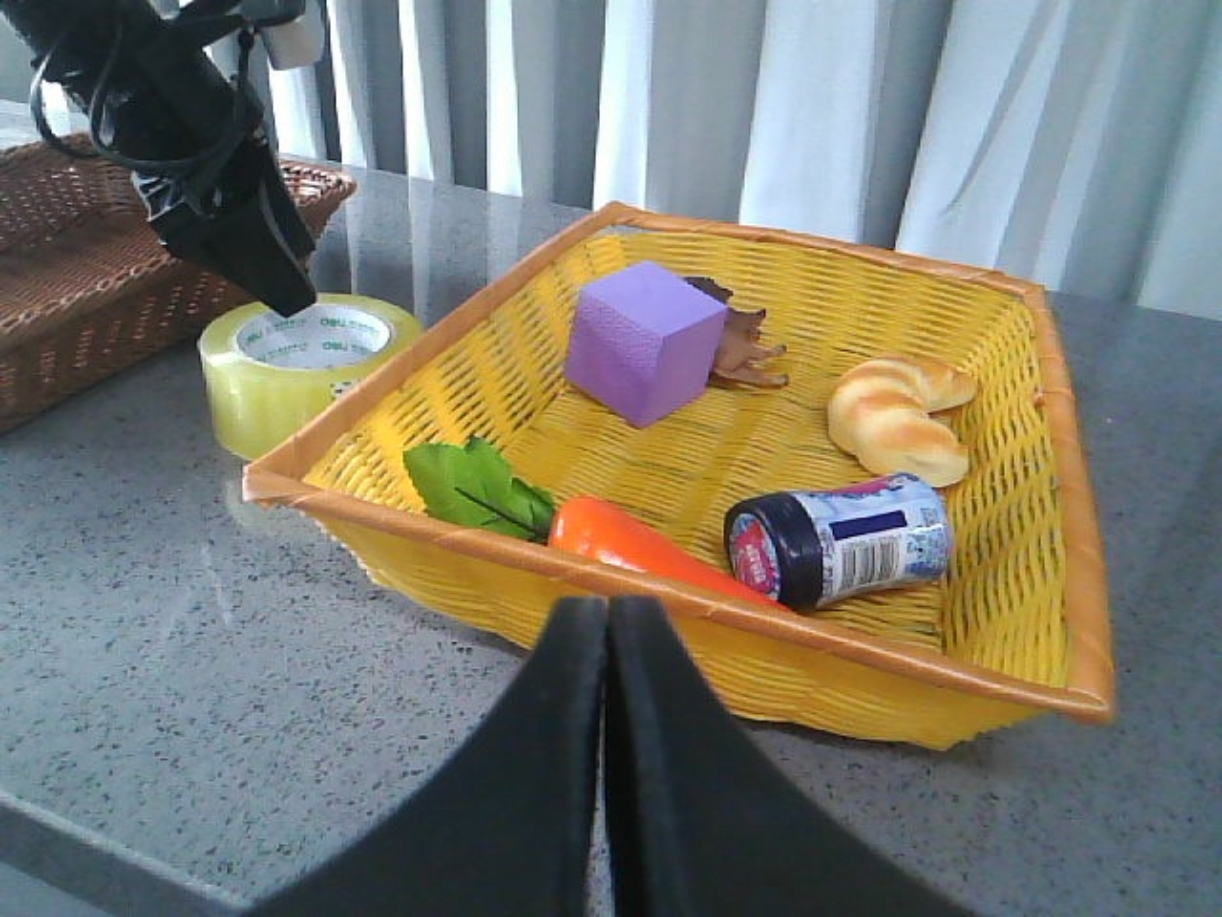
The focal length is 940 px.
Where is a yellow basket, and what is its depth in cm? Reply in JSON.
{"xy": [990, 648], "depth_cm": 34.4}
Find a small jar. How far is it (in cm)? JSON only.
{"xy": [808, 549], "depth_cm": 36.4}
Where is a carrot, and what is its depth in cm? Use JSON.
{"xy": [592, 526], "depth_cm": 35.9}
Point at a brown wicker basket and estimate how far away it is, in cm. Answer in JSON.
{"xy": [96, 297], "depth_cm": 47.0}
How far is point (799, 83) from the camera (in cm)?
72.5
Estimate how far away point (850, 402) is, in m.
0.492
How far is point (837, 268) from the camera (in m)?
0.596
